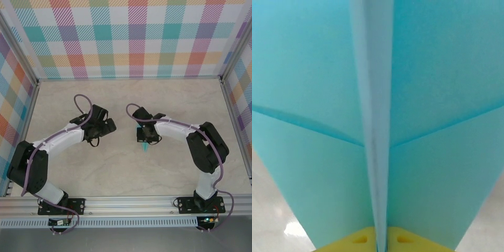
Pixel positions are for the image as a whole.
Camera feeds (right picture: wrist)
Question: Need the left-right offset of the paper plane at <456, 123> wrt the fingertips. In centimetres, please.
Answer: 2.5 centimetres right

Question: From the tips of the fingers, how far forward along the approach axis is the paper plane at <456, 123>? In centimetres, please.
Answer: 1.1 centimetres

